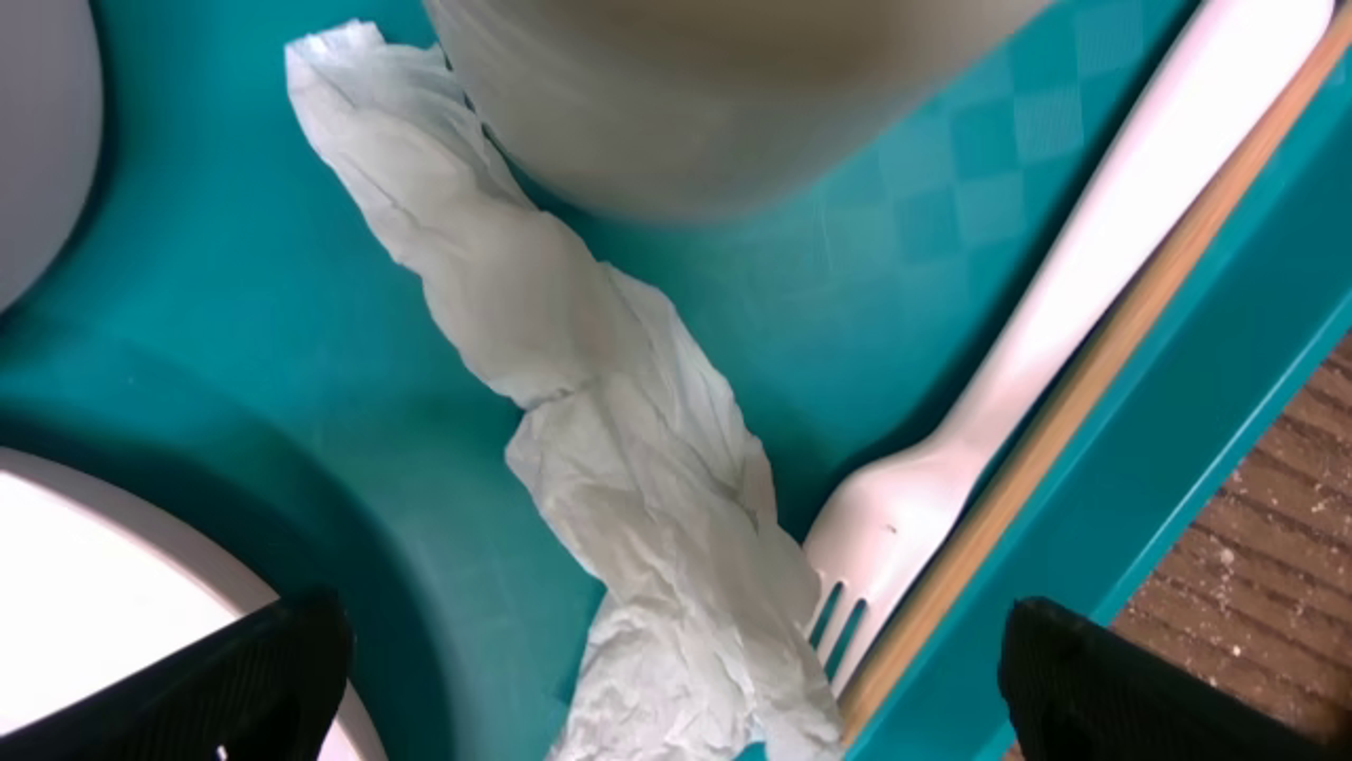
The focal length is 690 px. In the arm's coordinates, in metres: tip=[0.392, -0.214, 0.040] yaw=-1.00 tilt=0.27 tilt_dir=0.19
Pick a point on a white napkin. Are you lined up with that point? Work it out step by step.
White napkin: pixel (636, 457)
Where the gripper would land: (663, 577)
Gap right in the picture ≈ -0.004 m
Gap up in the picture ≈ 0.018 m
Picture right, in the arm's axes = (cos(yaw), sin(yaw)) = (cos(-1.00), sin(-1.00)) = (0.540, -0.841)
Picture up, in the arm's axes = (-sin(yaw), cos(yaw)) = (0.841, 0.540)
Move = gap right * picture right + gap up * picture up = -0.004 * (0.540, -0.841) + 0.018 * (0.841, 0.540) = (0.013, 0.013) m
Goal = tip + move = (0.392, -0.214) + (0.013, 0.013) = (0.405, -0.201) m
Length of the move = sqrt(0.013^2 + 0.013^2) = 0.018 m
Lined up (within 0.02 m)? 0.018 < 0.02, so yes
